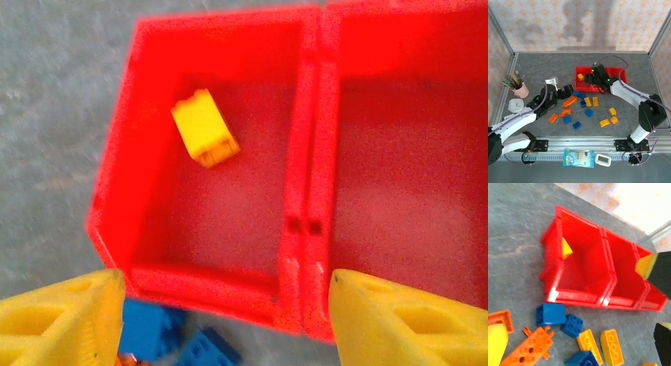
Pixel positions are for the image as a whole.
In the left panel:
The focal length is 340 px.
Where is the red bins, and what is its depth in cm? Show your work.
Pixel: (205, 287)
Edges: (293, 6), (293, 332)
Size in pixels = 332 - 6 = 326 px
Real size ≈ 18.2 cm
Distance = focal length * real size / size in pixels = 340 * 18.2 / 326 = 19.0 cm
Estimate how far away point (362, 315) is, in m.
0.07
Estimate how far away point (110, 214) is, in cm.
19.9
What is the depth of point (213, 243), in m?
0.25
